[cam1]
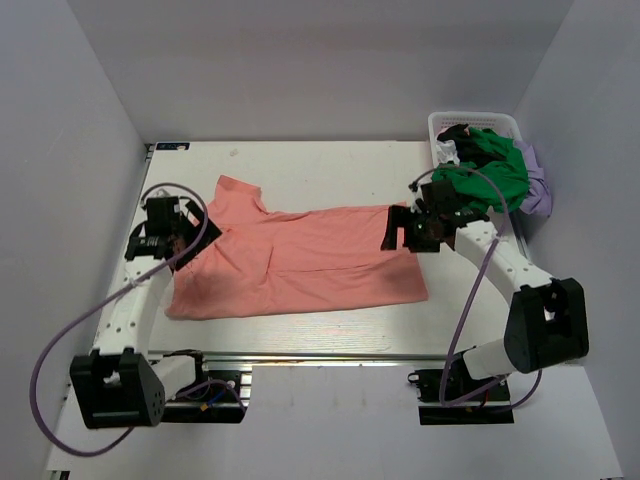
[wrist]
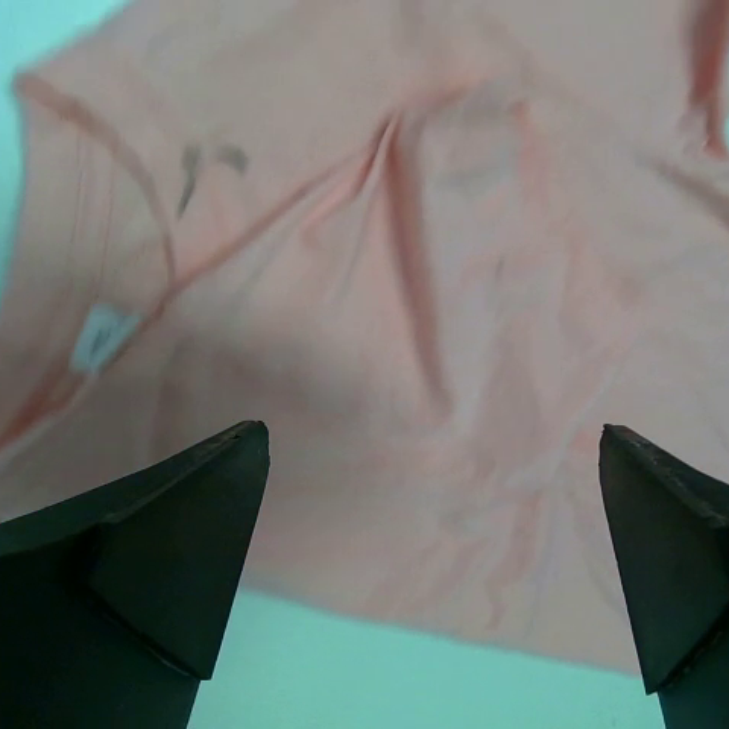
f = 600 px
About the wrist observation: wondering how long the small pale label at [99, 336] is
around 28 millimeters

